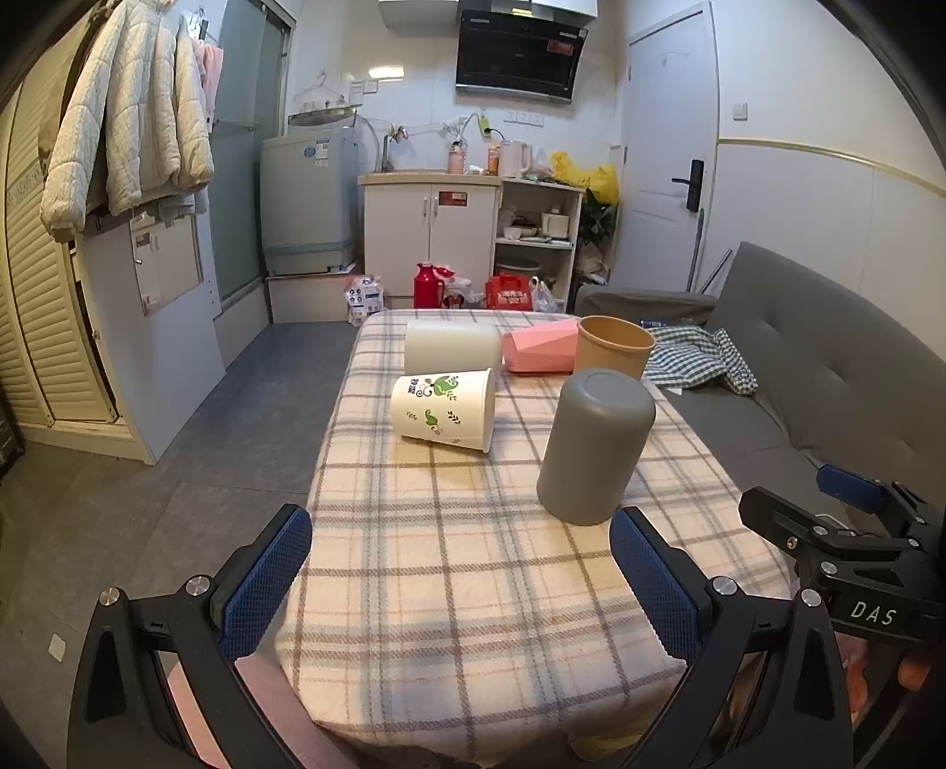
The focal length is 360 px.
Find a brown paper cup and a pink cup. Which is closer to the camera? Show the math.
Brown paper cup: pixel (612, 352), depth: about 33.4 cm
Pink cup: pixel (541, 349), depth: about 41.9 cm
Comparison: 33.4 < 41.9
Answer: brown paper cup
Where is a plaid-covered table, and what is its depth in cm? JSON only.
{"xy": [473, 580], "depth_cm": 21.7}
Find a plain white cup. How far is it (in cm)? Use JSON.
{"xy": [453, 346], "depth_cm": 37.4}
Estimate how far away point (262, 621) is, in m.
0.07
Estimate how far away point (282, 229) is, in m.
1.62
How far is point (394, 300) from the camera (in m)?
2.00
